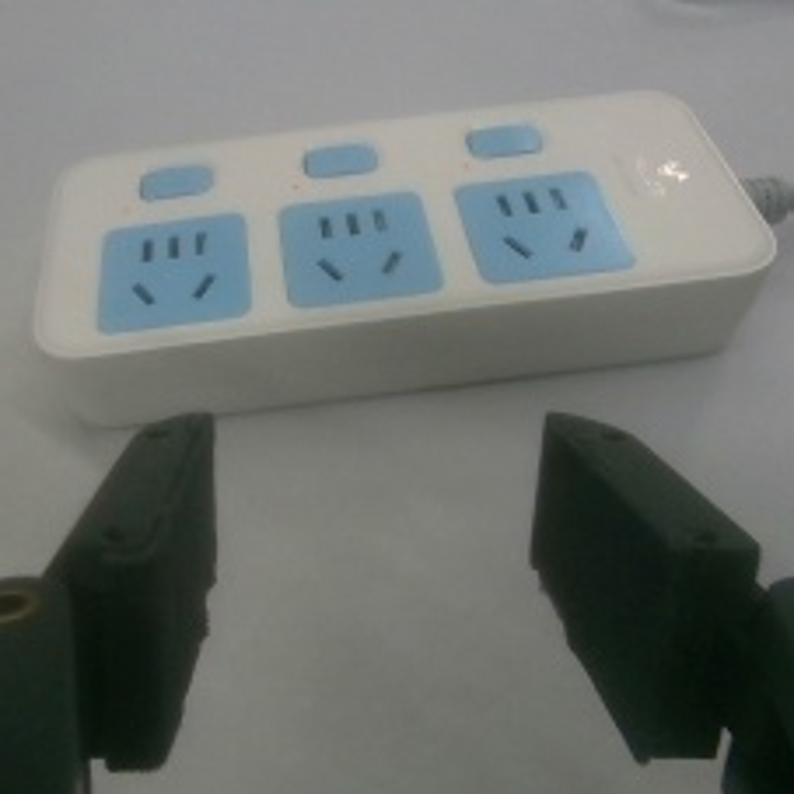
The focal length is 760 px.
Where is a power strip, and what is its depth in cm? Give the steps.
Position in the image: (449, 250)
Edge pixels: (39, 299), (758, 211)
Size in the image = √((758 − 39)² + (299 − 211)²) = 724 px
Actual size ≈ 16.5 cm
Depth = focal length × actual size ÷ size in the image = 760 × 16.5 ÷ 724 = 17.3 cm
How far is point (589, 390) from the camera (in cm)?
18.2
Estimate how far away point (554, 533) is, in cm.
9.4
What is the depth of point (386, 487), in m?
0.172
